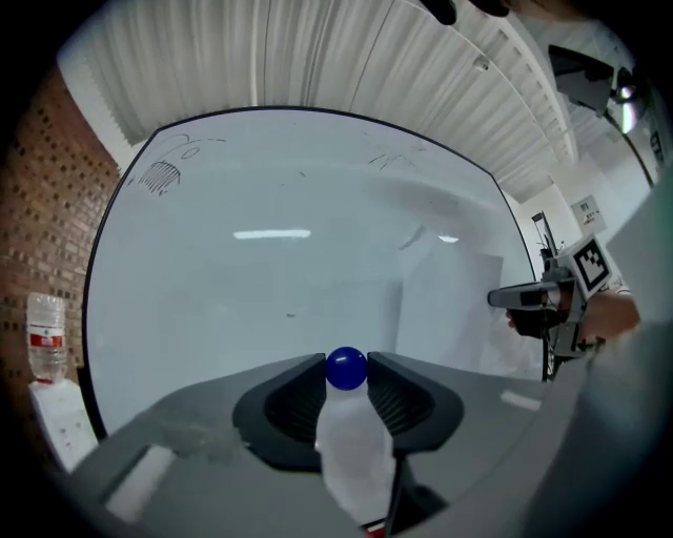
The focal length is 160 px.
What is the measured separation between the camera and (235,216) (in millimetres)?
177

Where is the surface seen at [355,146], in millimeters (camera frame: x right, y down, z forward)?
(34, -239, 259)

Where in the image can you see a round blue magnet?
(347, 370)

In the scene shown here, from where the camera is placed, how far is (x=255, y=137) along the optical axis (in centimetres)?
21.5

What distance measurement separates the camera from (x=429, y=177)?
0.293 metres

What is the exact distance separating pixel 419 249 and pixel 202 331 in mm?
309

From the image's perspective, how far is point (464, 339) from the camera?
0.214 meters

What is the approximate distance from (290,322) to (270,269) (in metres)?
0.063

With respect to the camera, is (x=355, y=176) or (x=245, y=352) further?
(x=355, y=176)

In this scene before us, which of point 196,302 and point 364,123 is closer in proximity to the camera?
point 196,302

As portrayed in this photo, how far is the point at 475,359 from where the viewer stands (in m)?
0.211

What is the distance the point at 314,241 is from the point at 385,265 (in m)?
0.099

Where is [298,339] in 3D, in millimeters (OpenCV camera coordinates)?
(-44, 76, 162)

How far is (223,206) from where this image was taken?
0.576 feet

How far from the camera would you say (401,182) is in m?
0.262

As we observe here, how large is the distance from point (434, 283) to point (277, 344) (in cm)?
23.4

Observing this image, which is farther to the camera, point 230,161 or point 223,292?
point 230,161

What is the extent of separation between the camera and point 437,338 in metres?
0.202

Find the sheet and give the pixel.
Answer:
[352,463]
